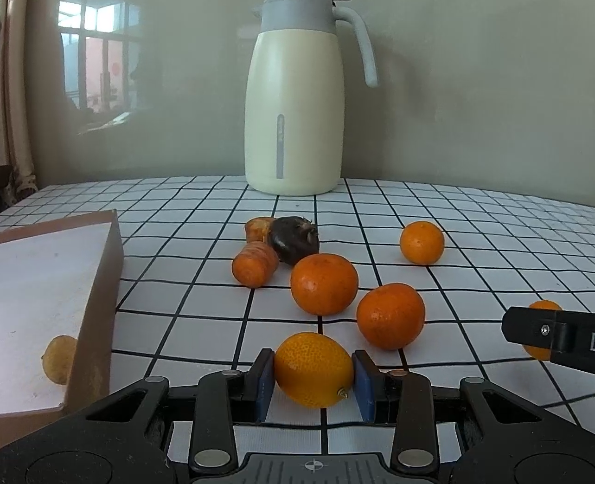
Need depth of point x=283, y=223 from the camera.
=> ~27.2 centimeters.
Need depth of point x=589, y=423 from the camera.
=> ~11.8 centimeters.
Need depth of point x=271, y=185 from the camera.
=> ~43.2 centimeters.
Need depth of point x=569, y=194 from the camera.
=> ~53.9 centimeters.
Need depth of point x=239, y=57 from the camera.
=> ~49.3 centimeters.
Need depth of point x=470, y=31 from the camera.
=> ~44.8 centimeters.
